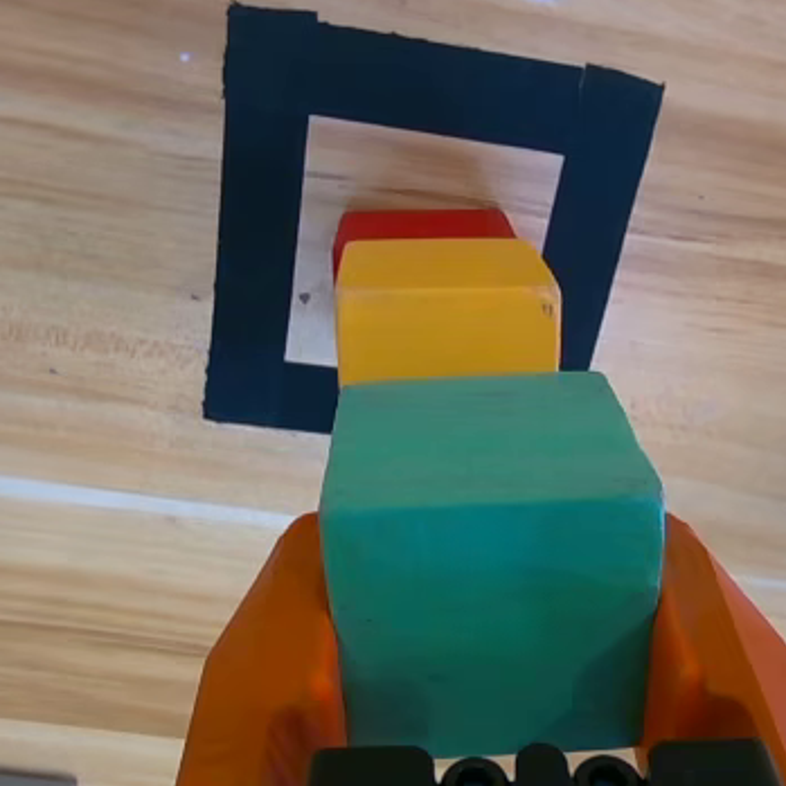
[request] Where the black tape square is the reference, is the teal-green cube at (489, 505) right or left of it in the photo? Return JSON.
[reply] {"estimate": "right"}
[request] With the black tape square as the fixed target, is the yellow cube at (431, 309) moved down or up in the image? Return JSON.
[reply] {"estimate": "up"}
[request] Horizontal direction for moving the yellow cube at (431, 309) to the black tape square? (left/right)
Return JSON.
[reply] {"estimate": "left"}
